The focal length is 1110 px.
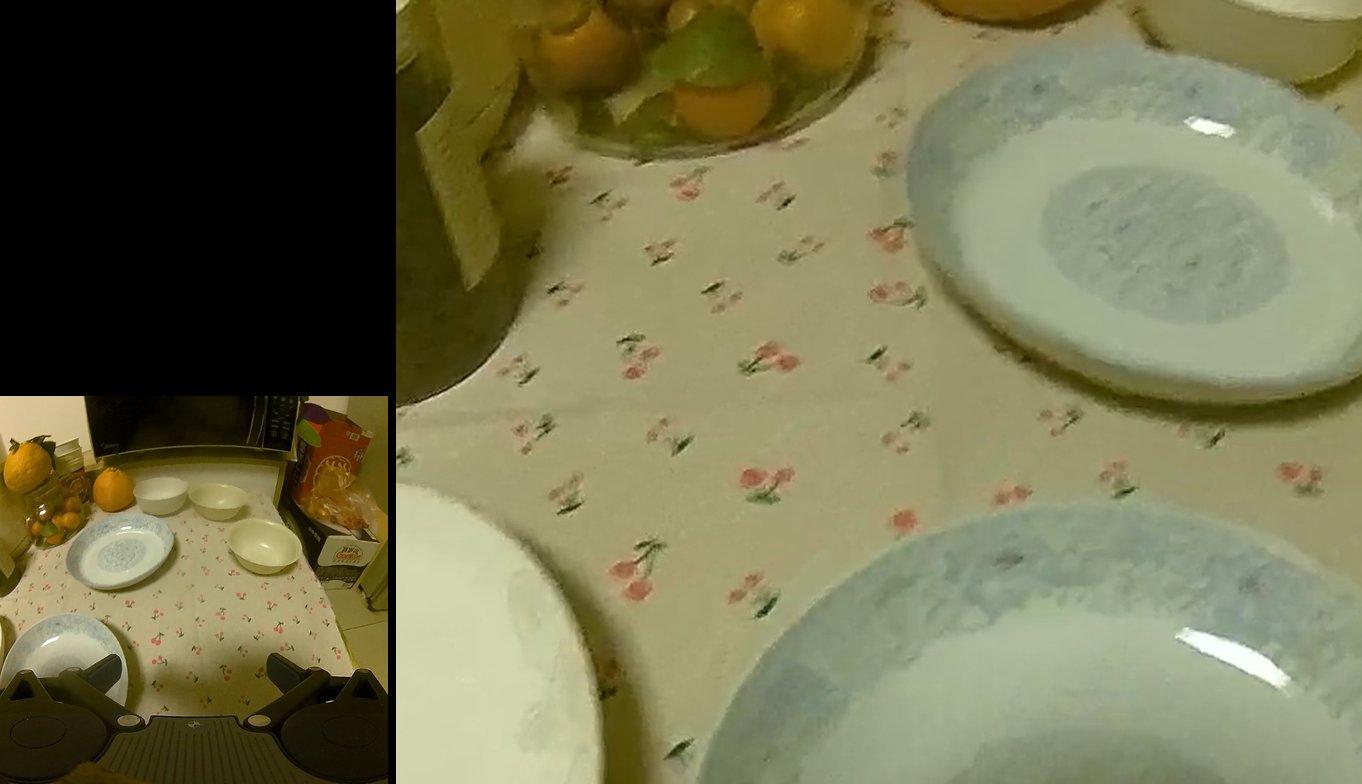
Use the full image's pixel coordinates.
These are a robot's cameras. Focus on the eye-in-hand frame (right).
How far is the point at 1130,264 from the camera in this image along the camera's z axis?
351 millimetres

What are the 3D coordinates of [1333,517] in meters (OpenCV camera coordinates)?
(0.127, 0.033, 0.290)

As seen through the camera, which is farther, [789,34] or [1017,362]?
[789,34]

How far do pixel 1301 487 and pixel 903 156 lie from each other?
0.600 ft

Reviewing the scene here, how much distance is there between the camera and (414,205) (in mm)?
285

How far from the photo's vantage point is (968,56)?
44.3 centimetres

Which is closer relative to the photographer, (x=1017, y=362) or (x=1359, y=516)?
(x=1359, y=516)

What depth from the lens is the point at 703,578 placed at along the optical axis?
27.6 centimetres

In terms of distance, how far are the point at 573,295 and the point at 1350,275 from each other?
0.841 ft

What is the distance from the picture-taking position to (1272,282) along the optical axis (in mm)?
346

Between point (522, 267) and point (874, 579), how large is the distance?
7.44 inches

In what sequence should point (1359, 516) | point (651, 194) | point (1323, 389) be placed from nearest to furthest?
point (1359, 516)
point (1323, 389)
point (651, 194)

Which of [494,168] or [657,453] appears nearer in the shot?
[657,453]

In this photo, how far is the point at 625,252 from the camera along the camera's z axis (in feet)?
1.184

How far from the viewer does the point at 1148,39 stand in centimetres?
46.6

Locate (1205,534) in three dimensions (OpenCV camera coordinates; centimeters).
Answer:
(7.6, 3.2, 24.9)

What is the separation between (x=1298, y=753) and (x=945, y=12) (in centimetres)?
35.7

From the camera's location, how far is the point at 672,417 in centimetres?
31.1

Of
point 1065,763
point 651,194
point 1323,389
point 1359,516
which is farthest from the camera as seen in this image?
point 651,194

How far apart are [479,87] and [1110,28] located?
267mm

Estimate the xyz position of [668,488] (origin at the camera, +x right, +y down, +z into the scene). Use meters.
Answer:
(-0.057, 0.025, 0.296)

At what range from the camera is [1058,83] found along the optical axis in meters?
0.399

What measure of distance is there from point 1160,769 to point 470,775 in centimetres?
16.0
